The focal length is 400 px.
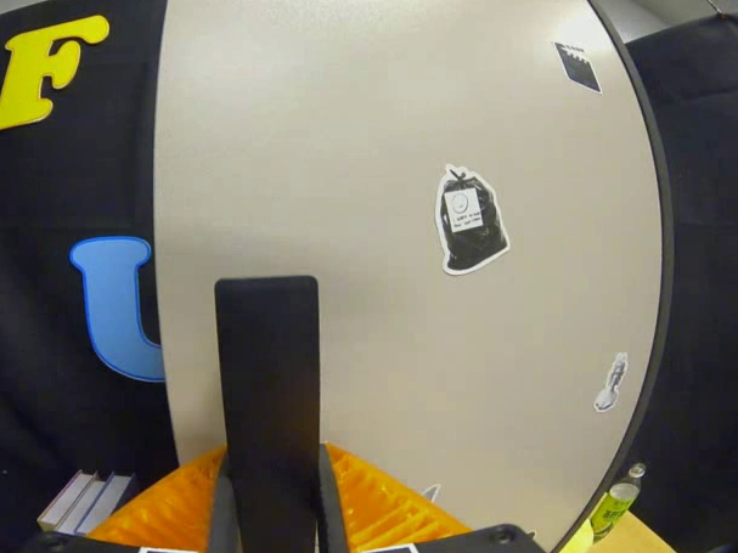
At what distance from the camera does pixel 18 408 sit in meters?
0.526

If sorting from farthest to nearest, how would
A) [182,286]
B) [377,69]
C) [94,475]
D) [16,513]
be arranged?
[16,513]
[94,475]
[377,69]
[182,286]

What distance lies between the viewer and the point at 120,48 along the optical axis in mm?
582

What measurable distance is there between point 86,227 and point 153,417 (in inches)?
17.21

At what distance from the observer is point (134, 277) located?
24.54 inches

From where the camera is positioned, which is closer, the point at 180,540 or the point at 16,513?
the point at 180,540

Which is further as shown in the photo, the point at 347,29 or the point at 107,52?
the point at 107,52

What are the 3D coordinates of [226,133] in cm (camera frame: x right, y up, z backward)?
(-5.5, 6.7, -14.4)

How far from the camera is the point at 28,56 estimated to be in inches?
19.41

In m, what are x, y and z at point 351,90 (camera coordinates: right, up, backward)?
(-0.003, 0.093, -0.158)

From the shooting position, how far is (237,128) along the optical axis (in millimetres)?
145

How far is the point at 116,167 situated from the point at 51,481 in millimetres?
806

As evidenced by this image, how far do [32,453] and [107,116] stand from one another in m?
0.841

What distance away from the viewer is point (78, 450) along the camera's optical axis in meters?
0.574

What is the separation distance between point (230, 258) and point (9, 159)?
0.782 m

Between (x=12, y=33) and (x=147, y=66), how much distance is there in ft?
1.408

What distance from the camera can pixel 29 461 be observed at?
0.532 meters

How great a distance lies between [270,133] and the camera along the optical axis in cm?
14.9

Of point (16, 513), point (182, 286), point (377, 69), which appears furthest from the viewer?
point (16, 513)

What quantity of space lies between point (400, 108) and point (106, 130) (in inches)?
27.71

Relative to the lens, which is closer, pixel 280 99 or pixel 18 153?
pixel 280 99

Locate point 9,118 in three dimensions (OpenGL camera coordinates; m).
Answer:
(-0.703, 0.390, -0.499)

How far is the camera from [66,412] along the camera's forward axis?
567 mm
